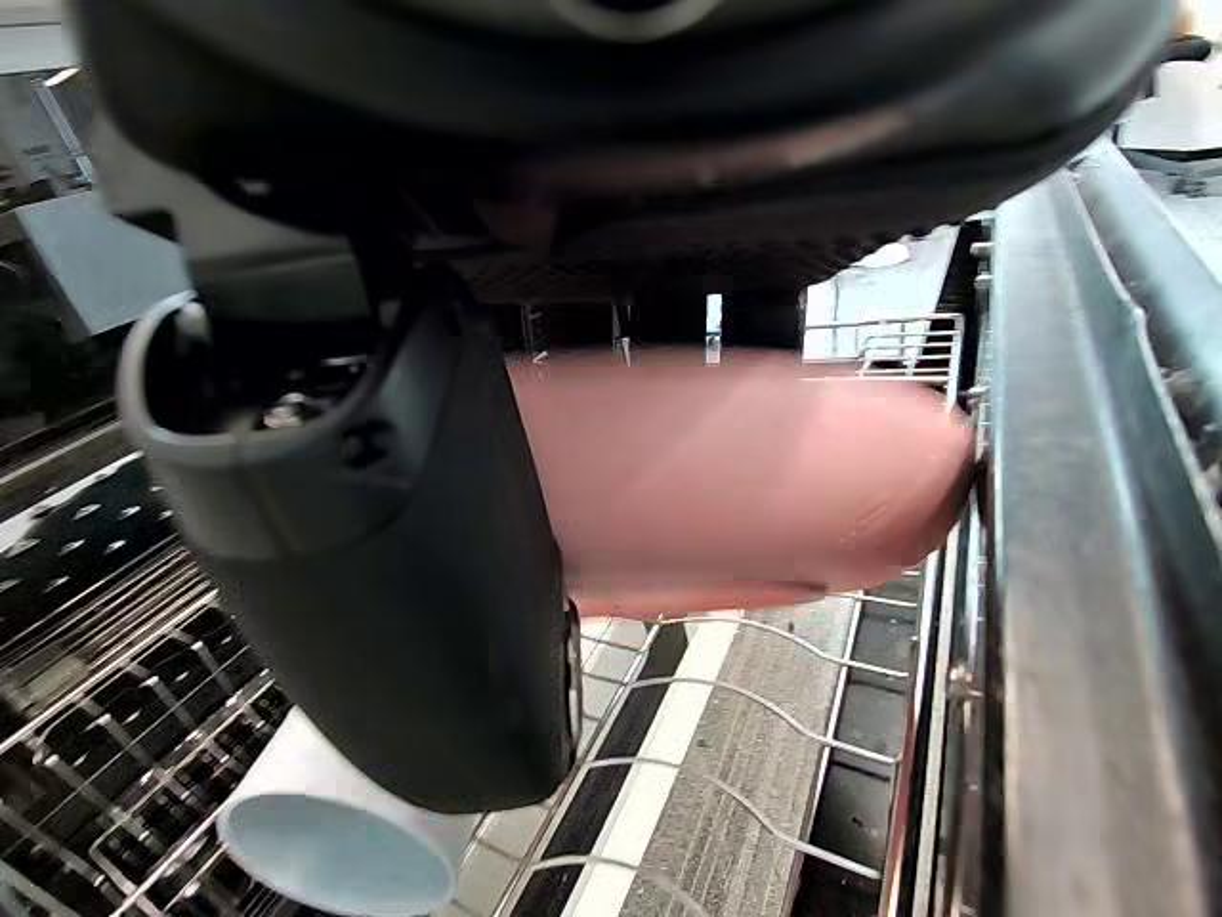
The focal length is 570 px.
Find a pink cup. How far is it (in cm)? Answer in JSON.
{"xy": [745, 476], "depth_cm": 8.3}
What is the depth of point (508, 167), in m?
0.05
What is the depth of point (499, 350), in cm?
6.2
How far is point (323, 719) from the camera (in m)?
0.07
